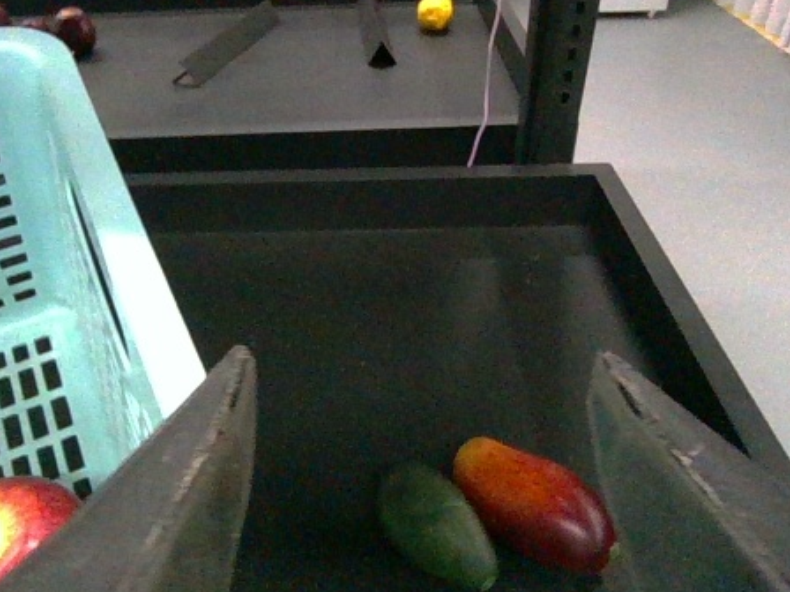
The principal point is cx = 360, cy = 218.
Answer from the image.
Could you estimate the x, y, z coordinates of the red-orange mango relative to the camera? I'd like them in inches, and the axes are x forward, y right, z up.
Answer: 19.0, 4.8, -7.7
